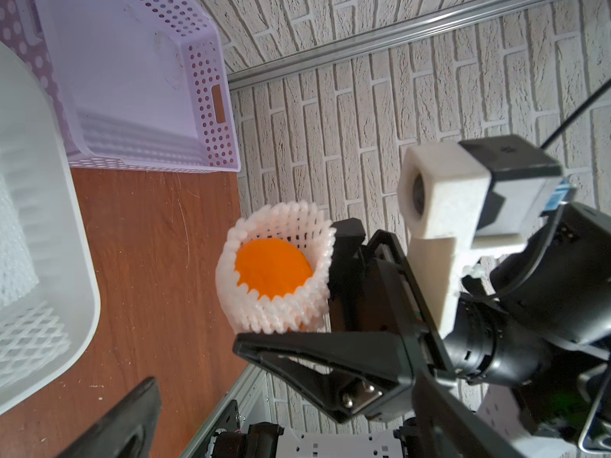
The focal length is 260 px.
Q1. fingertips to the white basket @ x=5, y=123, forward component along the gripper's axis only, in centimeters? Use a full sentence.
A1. The axial distance from the jaws to the white basket @ x=5, y=123 is 16.9 centimeters.

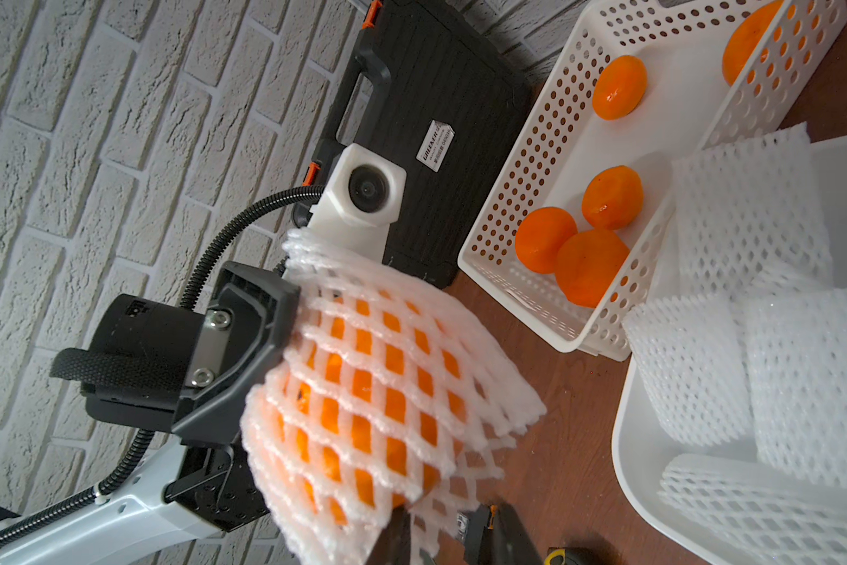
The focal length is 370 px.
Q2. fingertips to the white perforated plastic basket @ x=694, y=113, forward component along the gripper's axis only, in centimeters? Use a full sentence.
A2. The axial distance from the jaws to the white perforated plastic basket @ x=694, y=113 is 34.3 centimeters.

